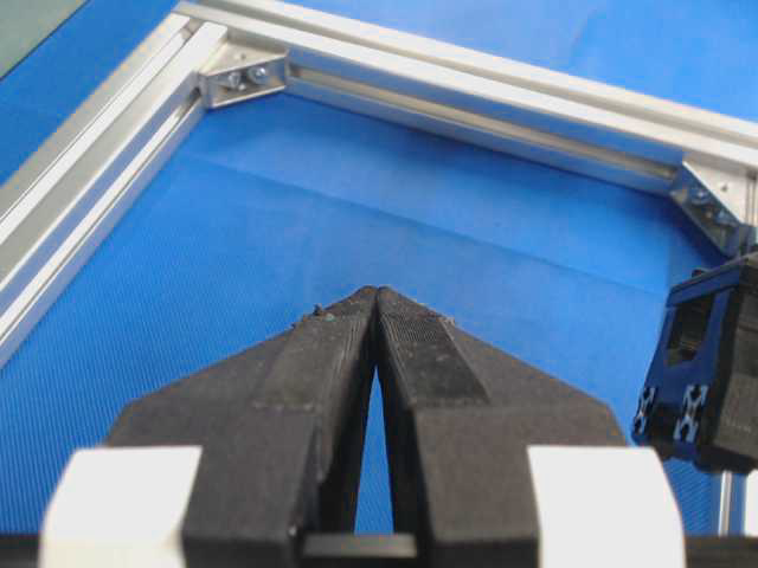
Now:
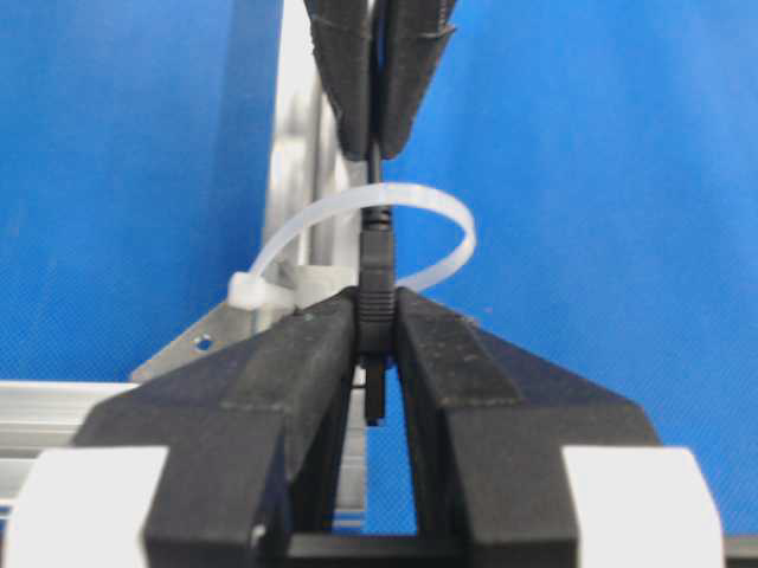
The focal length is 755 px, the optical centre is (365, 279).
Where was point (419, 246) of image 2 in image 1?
out of view
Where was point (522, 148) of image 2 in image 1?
out of view
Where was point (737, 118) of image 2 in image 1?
out of view
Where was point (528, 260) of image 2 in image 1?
out of view
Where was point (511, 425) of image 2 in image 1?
on the gripper
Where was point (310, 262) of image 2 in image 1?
out of view
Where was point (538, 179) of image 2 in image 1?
out of view
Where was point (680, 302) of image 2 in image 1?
out of view
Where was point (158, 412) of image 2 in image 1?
on the gripper
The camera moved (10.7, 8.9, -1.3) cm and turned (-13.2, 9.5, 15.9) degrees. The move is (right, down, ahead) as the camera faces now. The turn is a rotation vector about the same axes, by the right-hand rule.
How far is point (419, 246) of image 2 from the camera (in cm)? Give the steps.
Match in image 1: out of view, so can't triangulate
Depth ~ 23.4 cm
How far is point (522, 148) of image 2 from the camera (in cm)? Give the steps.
Match in image 1: out of view, so can't triangulate
Depth ~ 25.3 cm
